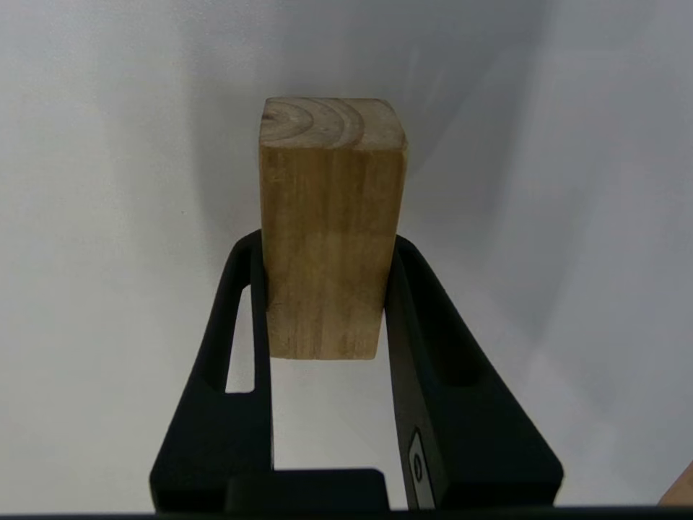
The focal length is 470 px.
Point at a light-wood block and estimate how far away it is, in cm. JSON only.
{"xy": [330, 217], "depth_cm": 9.5}
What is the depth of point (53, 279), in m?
0.153
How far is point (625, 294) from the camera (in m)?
0.150
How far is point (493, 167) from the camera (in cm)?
12.6
